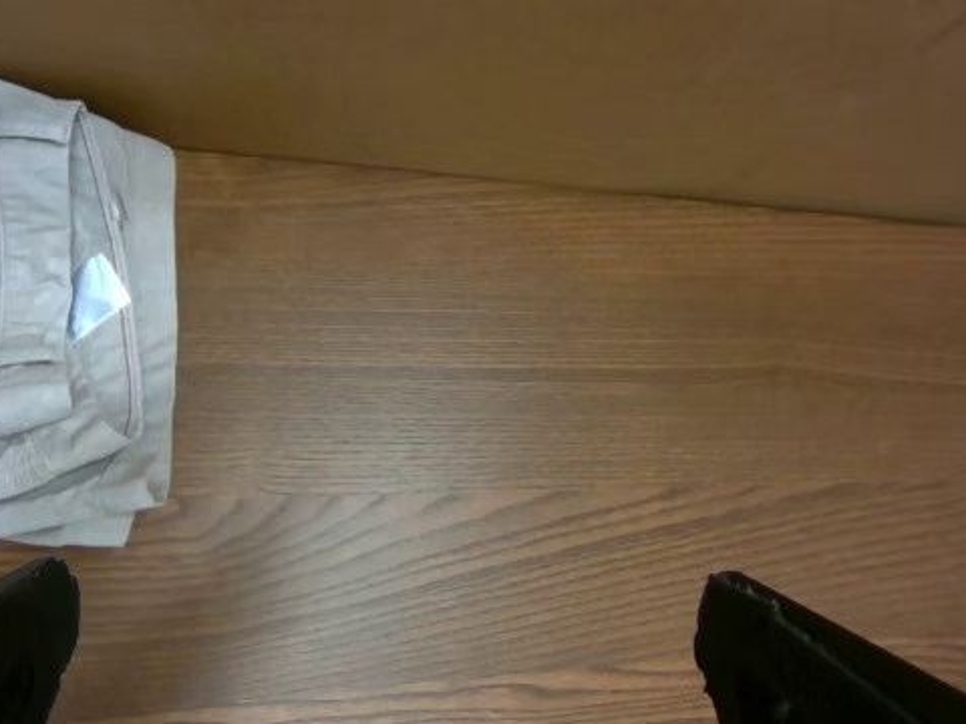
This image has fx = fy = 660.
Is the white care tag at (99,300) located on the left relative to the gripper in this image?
yes
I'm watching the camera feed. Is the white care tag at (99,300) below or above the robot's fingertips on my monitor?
above
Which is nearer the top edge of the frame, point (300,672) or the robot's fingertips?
the robot's fingertips
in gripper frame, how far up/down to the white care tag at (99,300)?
2.6 in down
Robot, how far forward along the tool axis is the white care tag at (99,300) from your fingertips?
roughly 11.7 in
